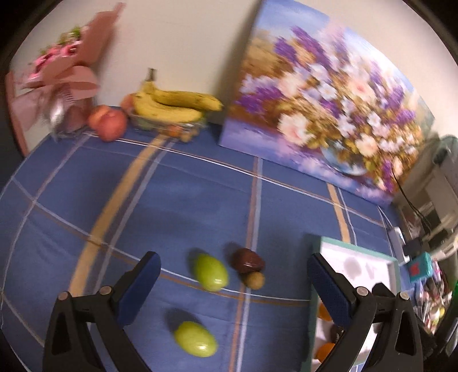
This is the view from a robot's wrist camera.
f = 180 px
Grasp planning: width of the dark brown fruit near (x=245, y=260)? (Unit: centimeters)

4.0 centimeters

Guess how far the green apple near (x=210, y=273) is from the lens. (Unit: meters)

0.194 meters

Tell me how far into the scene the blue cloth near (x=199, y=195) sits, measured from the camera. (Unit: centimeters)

29.1 centimeters

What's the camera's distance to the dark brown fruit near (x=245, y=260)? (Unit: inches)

8.6 inches

